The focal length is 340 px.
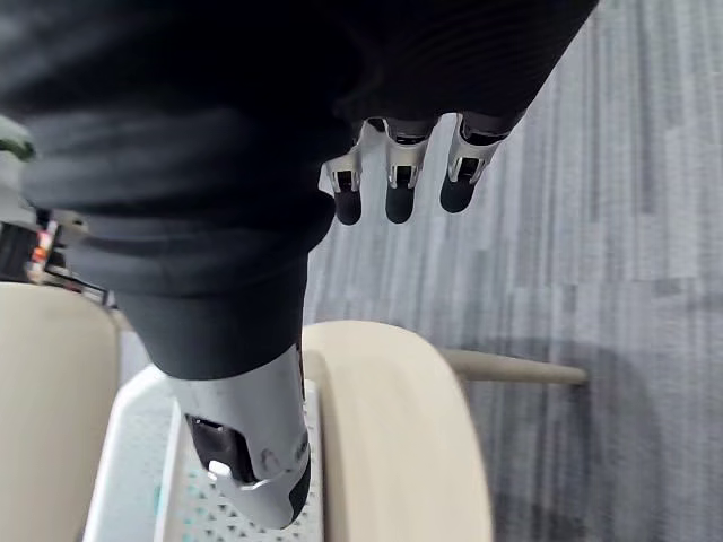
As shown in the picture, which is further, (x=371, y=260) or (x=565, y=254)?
(x=371, y=260)

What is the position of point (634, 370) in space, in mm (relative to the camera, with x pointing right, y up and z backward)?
(409, -127, -495)

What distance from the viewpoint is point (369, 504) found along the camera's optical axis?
0.27m

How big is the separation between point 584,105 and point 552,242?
0.859 ft

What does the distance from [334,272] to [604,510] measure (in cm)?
79.3

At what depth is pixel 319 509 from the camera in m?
0.29

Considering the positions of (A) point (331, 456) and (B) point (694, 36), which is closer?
(A) point (331, 456)

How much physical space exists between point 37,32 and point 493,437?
0.71 m

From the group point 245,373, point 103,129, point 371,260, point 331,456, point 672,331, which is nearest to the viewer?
point 103,129

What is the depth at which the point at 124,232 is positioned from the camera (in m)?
0.05

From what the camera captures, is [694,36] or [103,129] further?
[694,36]

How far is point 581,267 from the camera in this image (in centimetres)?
57.2

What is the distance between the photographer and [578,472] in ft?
1.69

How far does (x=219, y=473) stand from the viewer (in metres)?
0.07

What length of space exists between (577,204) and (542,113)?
219 millimetres

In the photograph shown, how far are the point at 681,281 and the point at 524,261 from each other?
221 mm

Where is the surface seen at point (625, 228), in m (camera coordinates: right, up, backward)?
(0.431, 0.087, -0.540)

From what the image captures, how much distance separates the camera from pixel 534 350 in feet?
1.95

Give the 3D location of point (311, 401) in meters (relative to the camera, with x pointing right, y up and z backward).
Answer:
(-0.040, -0.114, -0.331)

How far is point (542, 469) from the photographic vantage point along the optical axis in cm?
54.7

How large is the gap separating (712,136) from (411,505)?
659 millimetres

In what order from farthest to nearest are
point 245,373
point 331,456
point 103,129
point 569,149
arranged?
point 569,149 → point 331,456 → point 245,373 → point 103,129

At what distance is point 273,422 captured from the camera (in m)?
0.07
